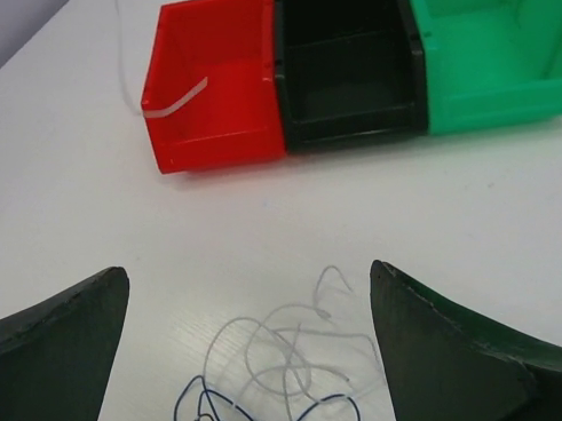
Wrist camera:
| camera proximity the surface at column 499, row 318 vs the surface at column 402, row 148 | the surface at column 499, row 318 |
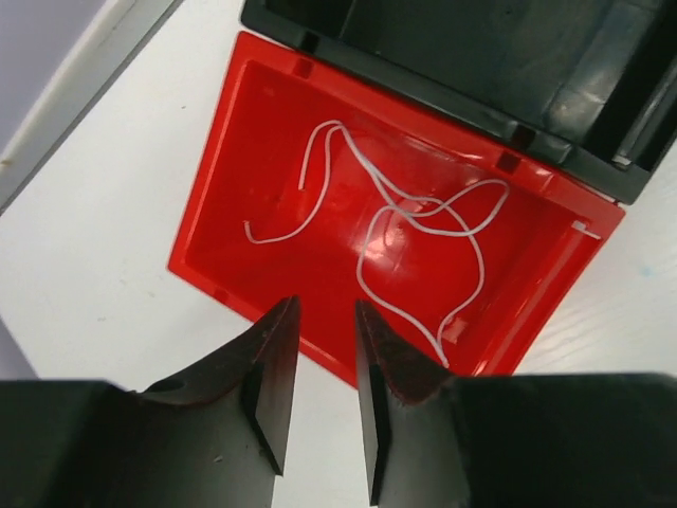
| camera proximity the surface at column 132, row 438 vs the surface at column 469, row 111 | the surface at column 132, row 438 |
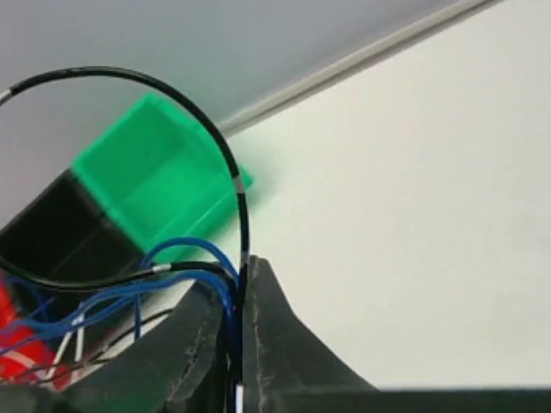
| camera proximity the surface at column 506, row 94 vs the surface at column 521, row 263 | the surface at column 521, row 263 |
